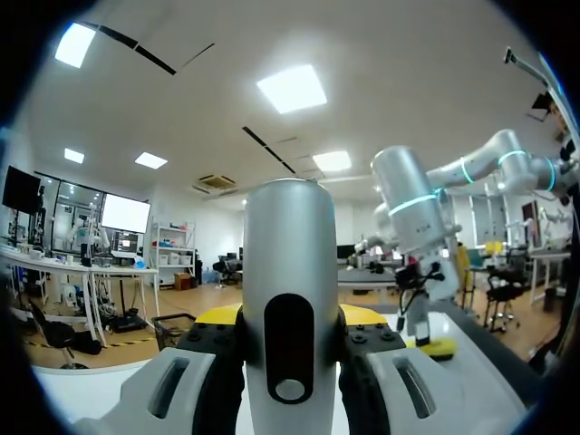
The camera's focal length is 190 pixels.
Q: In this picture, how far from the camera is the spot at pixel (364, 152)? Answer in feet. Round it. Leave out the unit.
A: 10
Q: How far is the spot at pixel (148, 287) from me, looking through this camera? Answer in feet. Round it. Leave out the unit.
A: 11
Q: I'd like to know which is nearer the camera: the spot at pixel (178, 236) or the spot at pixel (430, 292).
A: spot at pixel (430, 292)
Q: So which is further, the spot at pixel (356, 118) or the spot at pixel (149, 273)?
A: spot at pixel (356, 118)
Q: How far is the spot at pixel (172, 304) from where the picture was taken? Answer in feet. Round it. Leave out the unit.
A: 9
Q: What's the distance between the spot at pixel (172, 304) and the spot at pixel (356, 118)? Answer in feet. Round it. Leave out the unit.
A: 13
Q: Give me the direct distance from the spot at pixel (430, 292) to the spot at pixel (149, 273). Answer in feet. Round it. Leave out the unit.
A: 7
